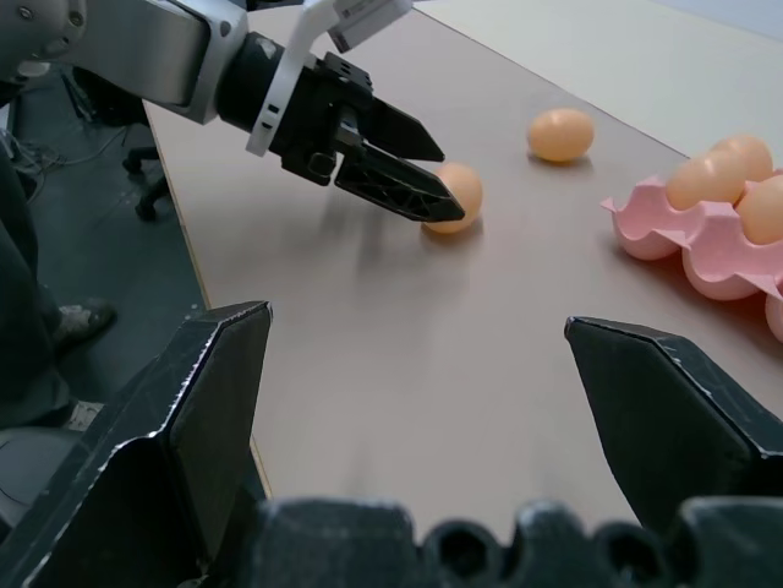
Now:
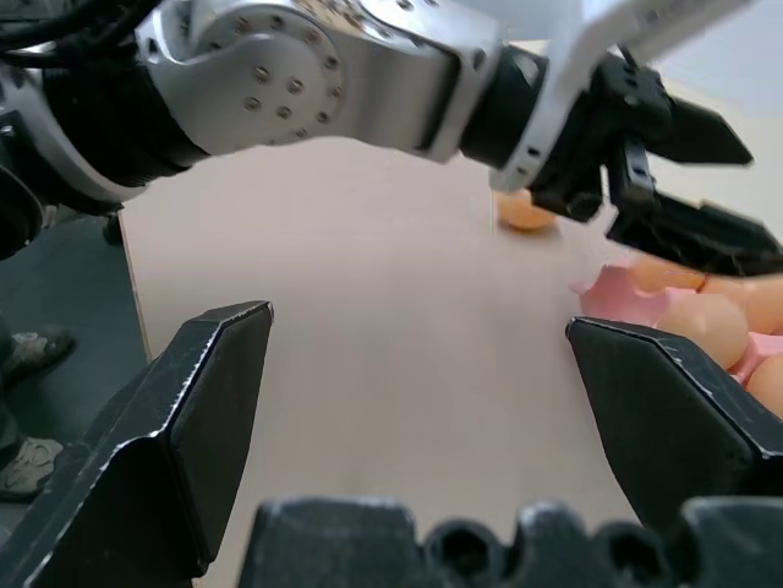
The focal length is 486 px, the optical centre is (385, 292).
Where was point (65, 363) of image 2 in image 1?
[109, 333]
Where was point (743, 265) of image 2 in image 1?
moved
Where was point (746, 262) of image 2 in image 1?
moved
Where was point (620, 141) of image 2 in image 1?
moved
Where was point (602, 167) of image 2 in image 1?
moved
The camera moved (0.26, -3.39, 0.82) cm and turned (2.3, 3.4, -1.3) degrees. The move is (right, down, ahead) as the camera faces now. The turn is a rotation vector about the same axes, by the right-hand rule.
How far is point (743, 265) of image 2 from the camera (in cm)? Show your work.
Match in image 1: it moved, so can't triangulate
Estimated depth ≈ 18.3 cm
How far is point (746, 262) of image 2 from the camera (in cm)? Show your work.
Match in image 1: it moved, so can't triangulate
Estimated depth ≈ 18.2 cm
